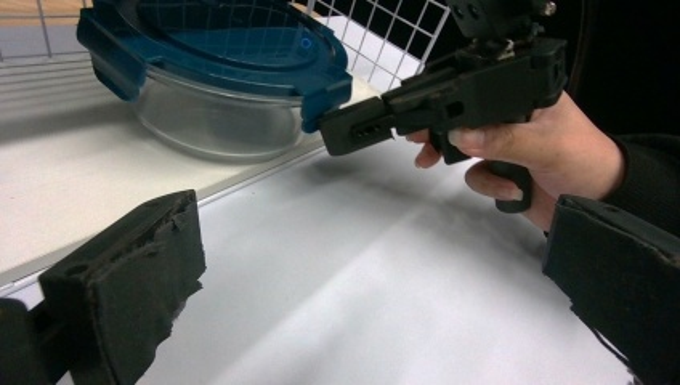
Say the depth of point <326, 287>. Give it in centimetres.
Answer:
Point <326, 287> has a depth from the camera of 20.1 cm.
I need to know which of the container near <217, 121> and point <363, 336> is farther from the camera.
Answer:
Between the container near <217, 121> and point <363, 336>, the more distant from the lens is the container near <217, 121>.
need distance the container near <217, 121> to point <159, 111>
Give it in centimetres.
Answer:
Measured in 3D, the distance from the container near <217, 121> to point <159, 111> is 3.3 cm.
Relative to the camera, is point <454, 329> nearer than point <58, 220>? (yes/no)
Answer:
no
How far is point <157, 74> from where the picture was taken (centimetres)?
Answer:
Seen from the camera, point <157, 74> lies at a depth of 17.6 cm.
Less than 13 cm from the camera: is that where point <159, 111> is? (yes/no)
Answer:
no
